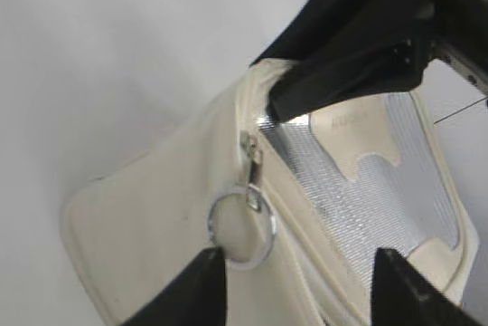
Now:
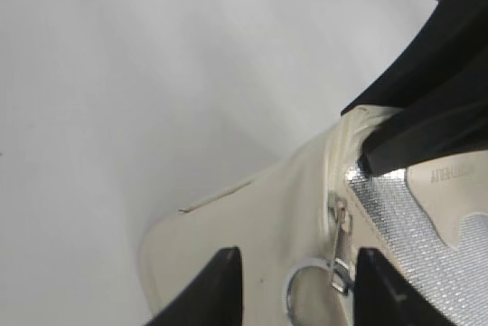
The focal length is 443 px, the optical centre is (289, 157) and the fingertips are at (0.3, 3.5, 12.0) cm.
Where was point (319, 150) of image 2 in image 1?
[231, 98]
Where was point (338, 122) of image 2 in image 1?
[245, 74]
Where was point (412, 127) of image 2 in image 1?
[311, 74]
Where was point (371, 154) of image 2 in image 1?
[277, 101]
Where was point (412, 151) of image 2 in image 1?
[313, 98]
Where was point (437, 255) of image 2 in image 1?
[338, 186]
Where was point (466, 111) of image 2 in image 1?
[357, 58]
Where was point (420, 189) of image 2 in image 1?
[322, 134]
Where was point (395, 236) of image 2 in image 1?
[301, 171]
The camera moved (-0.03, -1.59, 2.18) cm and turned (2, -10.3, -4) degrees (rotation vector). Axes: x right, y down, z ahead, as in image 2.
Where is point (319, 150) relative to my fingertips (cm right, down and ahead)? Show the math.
Same point in image 1: (231, 98)
Lens distortion: small
Without the rotation = (231, 98) rotated by (-2, 10.3, 4) degrees = (315, 113)
Parallax in y = 113 − 150 = -37 px
Pixels from centre = 113 − 157 = -44 px
Depth = (focal length × move down − pixels from centre × move ahead) / parallax = (443 × (-1.59) − (-44) × 2.18) / (-37) = (-704.37 − (-95.92)) / (-37) = -608.45 / (-37) = 16.4 cm
Right of the camera = (x − centre x) × depth / focal length = (319 − 289) × 16.4 / 443 = 1.1 cm
Down from the camera = (y − centre y) × depth / focal length = (150 − 157) × 16.4 / 443 = -0.3 cm
From the fingertips = (right, down, depth) − fingertips = (1.1, -0.3, 16.4) − (0.3, 3.5, 12.0) = (0.8, -3.8, 4.4) cm
Between the fingers? no
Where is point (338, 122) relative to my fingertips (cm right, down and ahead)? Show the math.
Same point in image 1: (245, 74)
Lens distortion: small
Without the rotation = (245, 74) rotated by (-2, 10.3, 4) degrees = (330, 90)
Parallax in y = 90 − 122 = -32 px
Pixels from centre = 90 − 157 = -67 px
Depth = (focal length × move down − pixels from centre × move ahead) / parallax = (443 × (-1.59) − (-67) × 2.18) / (-32) = (-704.37 − (-146.06)) / (-32) = -558.31 / (-32) = 17.4 cm
Right of the camera = (x − centre x) × depth / focal length = (338 − 289) × 17.4 / 443 = 1.9 cm
Down from the camera = (y − centre y) × depth / focal length = (122 − 157) × 17.4 / 443 = -1.4 cm
From the fingertips = (right, down, depth) − fingertips = (1.9, -1.4, 17.4) − (0.3, 3.5, 12.0) = (1.6, -4.9, 5.4) cm
Between the fingers? no
